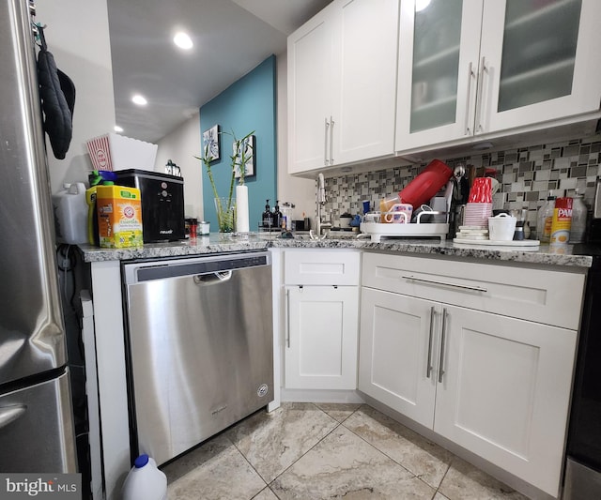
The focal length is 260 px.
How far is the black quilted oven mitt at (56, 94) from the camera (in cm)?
73.5
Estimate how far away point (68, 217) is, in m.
0.985
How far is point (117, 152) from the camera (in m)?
1.168
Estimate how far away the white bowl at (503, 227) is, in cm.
103.4
